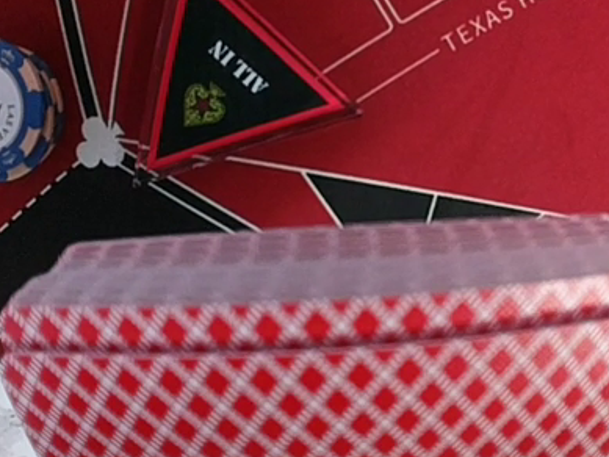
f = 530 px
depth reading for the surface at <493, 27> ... 5.6 in
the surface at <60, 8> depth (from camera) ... 5.3 in
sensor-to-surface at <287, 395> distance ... 1.7 in
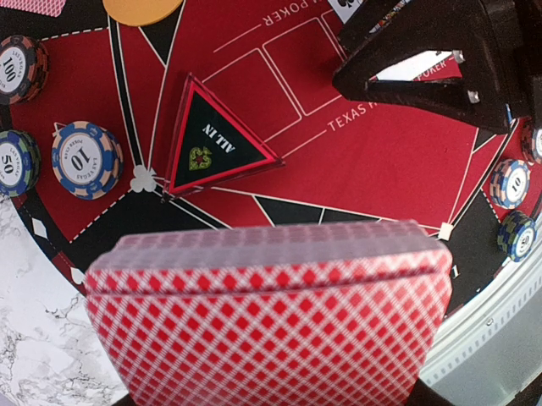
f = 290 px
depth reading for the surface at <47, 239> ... 5.9 in
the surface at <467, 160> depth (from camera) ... 6.7 in
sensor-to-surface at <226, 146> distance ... 5.7 in
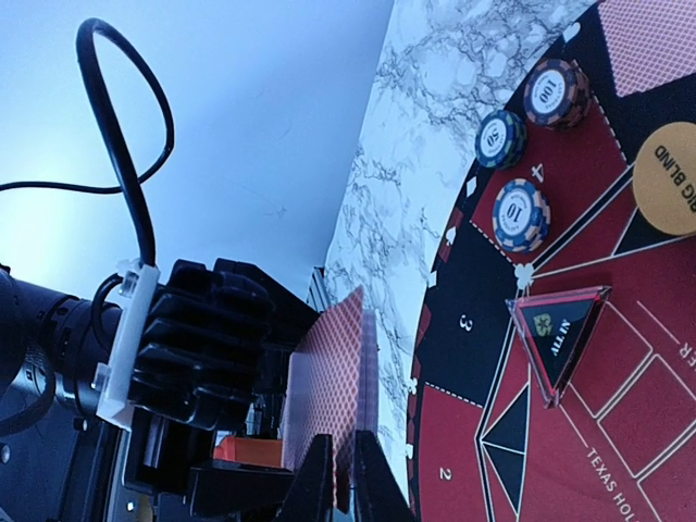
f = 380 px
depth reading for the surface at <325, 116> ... 22.1 in
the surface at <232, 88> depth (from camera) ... 20.1 in
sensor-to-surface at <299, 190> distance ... 24.7 in
